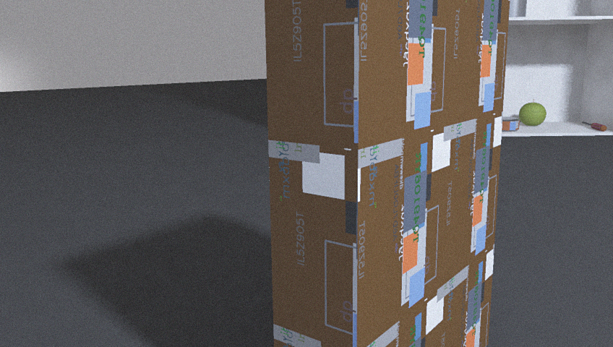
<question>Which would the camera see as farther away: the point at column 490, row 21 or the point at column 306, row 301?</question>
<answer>The point at column 490, row 21</answer>
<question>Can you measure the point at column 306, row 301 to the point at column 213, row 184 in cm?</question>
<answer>73 centimetres</answer>
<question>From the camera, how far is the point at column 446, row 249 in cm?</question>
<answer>34 centimetres</answer>
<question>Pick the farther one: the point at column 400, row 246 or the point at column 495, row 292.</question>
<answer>The point at column 495, row 292</answer>
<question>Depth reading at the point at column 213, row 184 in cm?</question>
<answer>99 centimetres</answer>
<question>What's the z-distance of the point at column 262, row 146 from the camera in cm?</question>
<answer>140 centimetres</answer>
